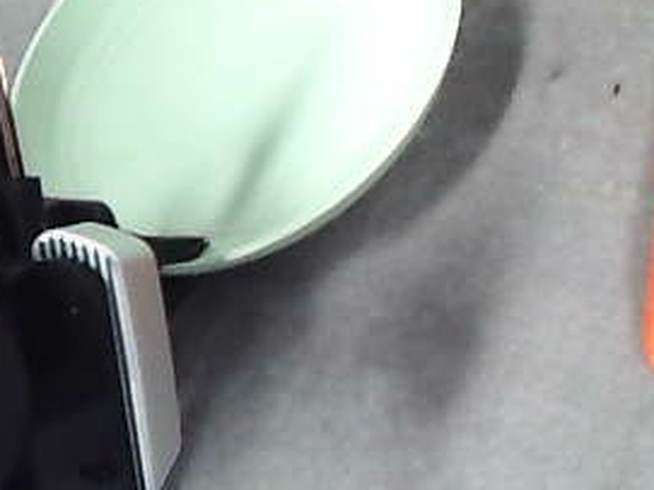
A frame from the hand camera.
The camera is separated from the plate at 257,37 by 47.6 centimeters.
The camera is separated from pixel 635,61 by 40.6 centimeters.
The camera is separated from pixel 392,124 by 42.7 centimeters.
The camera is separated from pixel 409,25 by 44.2 centimeters.
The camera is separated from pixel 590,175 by 39.5 centimeters.
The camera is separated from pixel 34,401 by 27.7 centimeters.
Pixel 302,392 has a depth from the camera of 40.3 centimeters.
